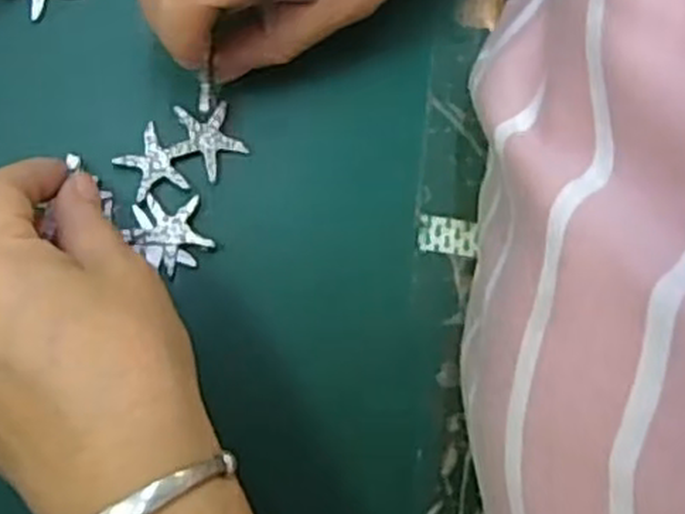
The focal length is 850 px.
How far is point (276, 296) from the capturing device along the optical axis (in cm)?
30.6

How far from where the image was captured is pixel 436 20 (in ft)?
1.067

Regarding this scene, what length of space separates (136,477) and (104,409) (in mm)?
18

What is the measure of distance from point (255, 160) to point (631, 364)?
164mm

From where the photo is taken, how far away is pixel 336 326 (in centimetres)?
30.9

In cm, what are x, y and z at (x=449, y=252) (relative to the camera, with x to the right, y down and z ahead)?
(3.7, -0.3, 31.5)

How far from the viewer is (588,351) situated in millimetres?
189

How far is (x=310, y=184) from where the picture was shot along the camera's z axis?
1.020 ft

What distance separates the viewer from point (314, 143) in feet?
1.023

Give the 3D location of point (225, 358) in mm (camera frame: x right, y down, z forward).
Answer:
(-42, 35, 301)

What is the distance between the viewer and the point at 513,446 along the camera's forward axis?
19.9 centimetres

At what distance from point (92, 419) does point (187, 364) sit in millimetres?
31

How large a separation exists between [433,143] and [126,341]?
0.482ft

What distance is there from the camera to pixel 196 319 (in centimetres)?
29.9

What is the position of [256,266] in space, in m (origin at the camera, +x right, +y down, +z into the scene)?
(-0.032, 0.003, 0.305)

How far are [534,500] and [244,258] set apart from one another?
0.143 metres

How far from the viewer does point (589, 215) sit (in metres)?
0.203
